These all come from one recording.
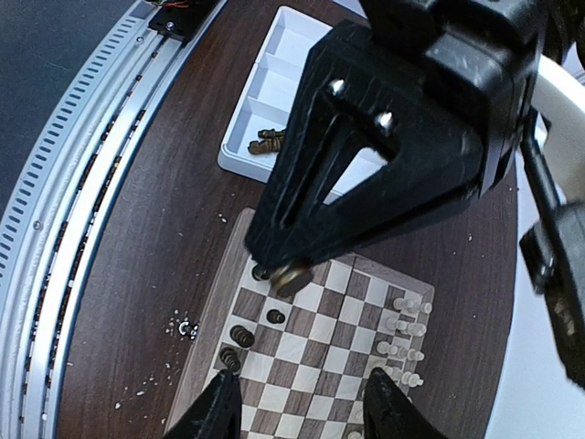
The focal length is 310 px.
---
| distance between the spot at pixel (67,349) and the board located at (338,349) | 308 mm. |
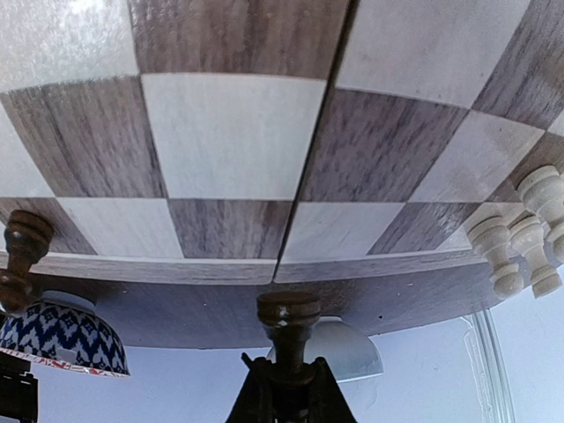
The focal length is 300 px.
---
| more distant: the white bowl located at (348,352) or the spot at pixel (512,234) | The white bowl located at (348,352). |
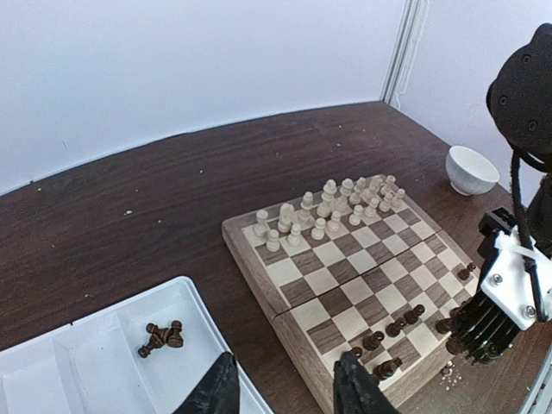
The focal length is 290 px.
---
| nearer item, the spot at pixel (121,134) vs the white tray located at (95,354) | The white tray located at (95,354). |
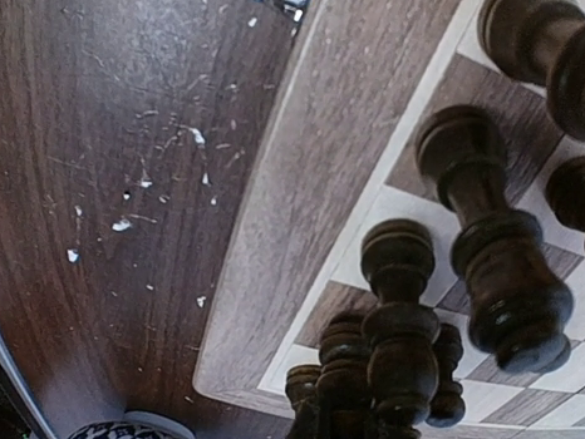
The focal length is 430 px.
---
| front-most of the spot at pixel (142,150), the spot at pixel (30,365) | The spot at pixel (142,150). |
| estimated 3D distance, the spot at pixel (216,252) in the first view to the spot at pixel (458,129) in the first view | 303 mm. |
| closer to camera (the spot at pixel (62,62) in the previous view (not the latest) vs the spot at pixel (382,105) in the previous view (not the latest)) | The spot at pixel (62,62) in the previous view (not the latest). |
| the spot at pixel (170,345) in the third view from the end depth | 368 mm. |
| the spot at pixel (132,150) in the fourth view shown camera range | 116 mm. |
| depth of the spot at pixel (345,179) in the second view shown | 63 mm. |
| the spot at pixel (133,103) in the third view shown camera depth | 467 mm. |
